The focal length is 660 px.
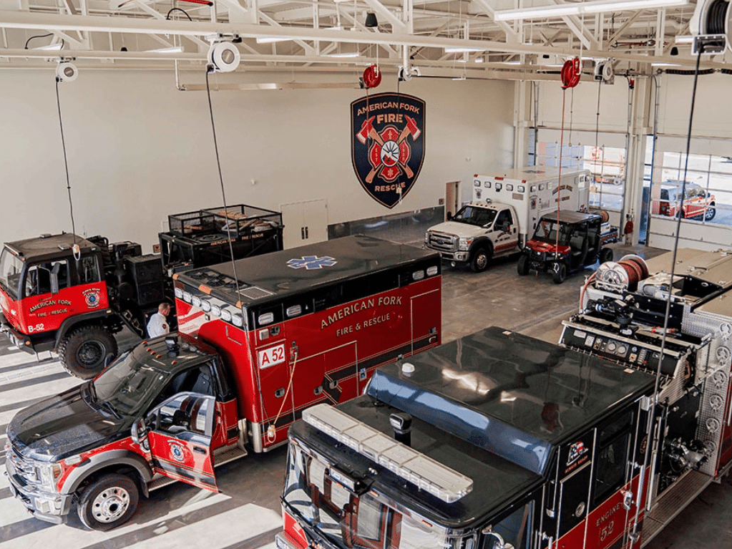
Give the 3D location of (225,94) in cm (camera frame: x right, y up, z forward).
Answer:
(-372, 477, 1776)

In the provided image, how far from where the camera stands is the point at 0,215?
1511cm

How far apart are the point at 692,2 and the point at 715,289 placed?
554cm

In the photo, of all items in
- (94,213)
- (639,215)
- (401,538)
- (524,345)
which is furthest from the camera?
(639,215)

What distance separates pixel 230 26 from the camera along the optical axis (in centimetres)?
720

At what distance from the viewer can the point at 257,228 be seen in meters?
14.7

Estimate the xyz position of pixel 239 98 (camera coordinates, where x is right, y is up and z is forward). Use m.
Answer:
(-3.39, 4.73, 17.98)

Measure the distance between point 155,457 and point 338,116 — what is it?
553 inches

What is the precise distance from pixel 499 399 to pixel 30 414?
589 cm

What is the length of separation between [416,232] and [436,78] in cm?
514

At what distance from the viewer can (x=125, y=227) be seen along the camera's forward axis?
1684cm

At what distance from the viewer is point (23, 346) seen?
1190 cm

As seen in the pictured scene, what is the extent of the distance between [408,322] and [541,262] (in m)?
8.61

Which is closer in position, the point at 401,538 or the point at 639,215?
the point at 401,538

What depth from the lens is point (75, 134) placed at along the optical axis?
15742 millimetres

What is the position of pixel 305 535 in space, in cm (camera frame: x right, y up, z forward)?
(-46, -202, 513)

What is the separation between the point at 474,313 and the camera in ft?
49.5

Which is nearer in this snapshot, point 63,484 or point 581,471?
point 581,471

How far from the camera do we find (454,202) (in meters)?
23.7

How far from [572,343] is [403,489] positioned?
3809mm

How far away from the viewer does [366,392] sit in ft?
20.4

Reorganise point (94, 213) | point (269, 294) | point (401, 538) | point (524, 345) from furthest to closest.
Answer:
point (94, 213)
point (269, 294)
point (524, 345)
point (401, 538)

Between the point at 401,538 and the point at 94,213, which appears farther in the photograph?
the point at 94,213
